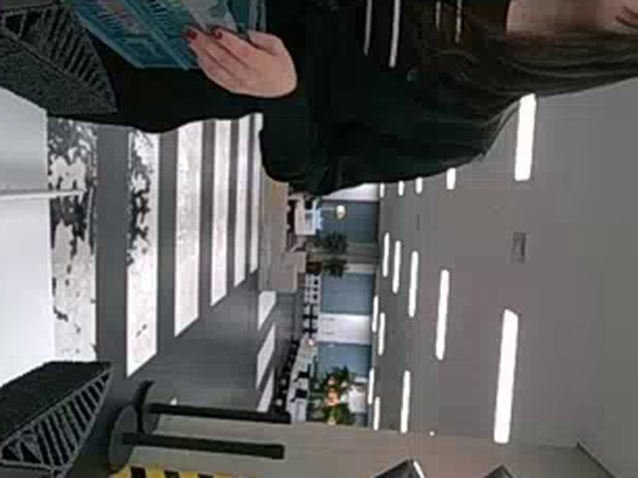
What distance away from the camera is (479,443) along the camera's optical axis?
2911 millimetres

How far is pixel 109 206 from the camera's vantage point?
2.115 metres

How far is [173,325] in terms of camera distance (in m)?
3.091

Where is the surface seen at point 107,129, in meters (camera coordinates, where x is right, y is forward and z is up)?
(-1.009, 2.055, 0.520)

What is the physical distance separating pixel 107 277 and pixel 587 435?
2953mm

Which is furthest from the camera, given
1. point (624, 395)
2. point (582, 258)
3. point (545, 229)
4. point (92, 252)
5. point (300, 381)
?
point (300, 381)

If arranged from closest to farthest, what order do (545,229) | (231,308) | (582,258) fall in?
(582,258)
(545,229)
(231,308)

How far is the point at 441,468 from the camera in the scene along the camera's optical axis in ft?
8.544

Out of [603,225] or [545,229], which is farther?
[545,229]

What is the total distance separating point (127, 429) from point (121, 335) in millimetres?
502

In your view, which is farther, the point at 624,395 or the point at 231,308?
the point at 231,308

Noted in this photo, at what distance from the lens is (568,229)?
3230 millimetres

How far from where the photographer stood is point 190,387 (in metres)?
3.519

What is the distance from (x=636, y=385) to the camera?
2.472 m

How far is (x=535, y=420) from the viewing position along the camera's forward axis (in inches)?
139.69

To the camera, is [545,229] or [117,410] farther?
[545,229]

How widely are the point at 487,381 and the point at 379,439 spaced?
217.6cm

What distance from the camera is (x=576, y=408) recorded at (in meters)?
3.018

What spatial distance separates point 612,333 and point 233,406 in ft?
12.922

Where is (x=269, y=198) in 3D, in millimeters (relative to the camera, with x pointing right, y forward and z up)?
(-770, 6799, 615)

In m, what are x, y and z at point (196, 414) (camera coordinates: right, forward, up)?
(-0.736, 2.638, -1.051)

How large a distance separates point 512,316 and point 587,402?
118.4 centimetres

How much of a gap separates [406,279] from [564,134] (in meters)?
6.244
